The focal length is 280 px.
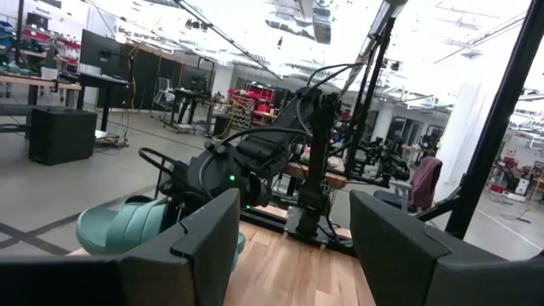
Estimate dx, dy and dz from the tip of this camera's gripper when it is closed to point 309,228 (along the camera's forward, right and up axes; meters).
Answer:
(0.664, 0.091, -0.186)

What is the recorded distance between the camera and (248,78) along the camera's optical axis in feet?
17.760

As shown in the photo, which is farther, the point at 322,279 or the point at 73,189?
the point at 73,189

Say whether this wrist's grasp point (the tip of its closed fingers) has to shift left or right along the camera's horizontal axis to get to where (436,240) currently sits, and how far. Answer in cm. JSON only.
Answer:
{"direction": "right", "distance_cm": 3.0}

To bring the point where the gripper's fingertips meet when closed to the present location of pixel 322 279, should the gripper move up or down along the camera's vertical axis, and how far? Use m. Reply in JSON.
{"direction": "down", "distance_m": 0.257}

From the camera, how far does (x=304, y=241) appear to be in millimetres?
765

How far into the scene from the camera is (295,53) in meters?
5.117

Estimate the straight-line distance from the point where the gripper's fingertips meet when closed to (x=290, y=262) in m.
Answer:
0.588

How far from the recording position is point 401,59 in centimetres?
470.1

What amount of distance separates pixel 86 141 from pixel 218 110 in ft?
8.708

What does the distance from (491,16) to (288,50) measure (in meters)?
3.042

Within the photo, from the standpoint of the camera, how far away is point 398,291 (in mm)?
72

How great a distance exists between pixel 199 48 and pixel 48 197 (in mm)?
3981

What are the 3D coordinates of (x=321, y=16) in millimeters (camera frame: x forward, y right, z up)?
(4335, 758, 2194)

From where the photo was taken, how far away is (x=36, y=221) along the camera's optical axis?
194.3cm

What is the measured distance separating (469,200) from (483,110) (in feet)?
13.714

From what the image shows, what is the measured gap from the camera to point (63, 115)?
2880 mm

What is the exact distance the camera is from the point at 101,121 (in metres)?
3.957

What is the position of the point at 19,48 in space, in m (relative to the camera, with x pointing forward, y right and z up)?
(2.821, -2.635, 1.099)

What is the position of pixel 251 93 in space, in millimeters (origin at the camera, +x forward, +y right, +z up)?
(5267, -434, 1186)

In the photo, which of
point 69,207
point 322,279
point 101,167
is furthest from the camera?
point 101,167

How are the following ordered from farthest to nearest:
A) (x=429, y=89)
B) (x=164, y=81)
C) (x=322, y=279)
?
(x=164, y=81) > (x=429, y=89) > (x=322, y=279)

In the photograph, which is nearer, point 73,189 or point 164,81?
point 73,189

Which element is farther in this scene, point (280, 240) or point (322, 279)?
point (280, 240)

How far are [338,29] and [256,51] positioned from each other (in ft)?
5.113

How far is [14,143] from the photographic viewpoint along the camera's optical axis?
3.219m

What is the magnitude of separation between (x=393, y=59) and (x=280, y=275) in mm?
5010
